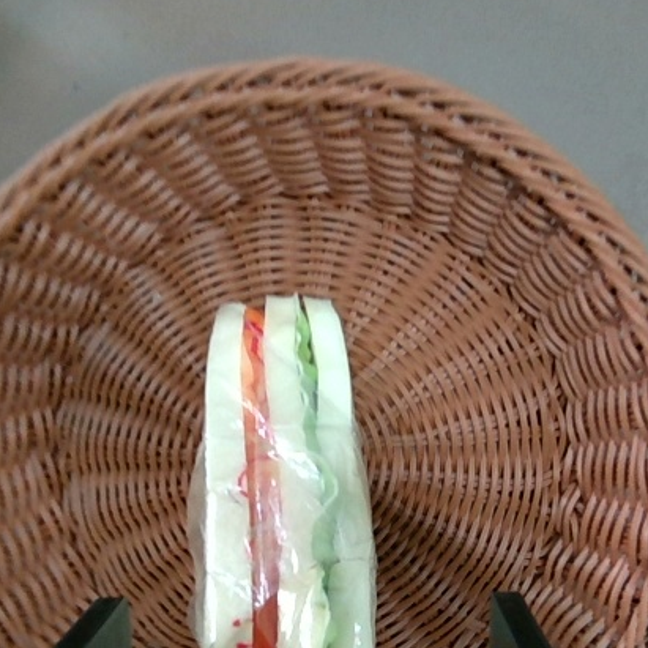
The side offset from the fingertips to the sandwich at (289, 521) works out to 0.6 centimetres to the left.
Moving straight along its axis, the tool tip reaches the level of the sandwich at (289, 521) after 1.8 centimetres.
